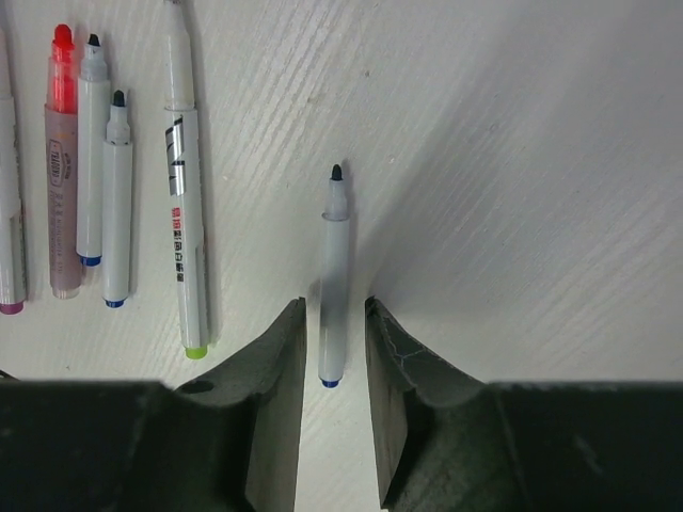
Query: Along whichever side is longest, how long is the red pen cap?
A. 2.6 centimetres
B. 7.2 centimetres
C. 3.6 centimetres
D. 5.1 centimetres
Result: A.
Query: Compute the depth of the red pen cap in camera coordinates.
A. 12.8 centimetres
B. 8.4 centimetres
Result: A.
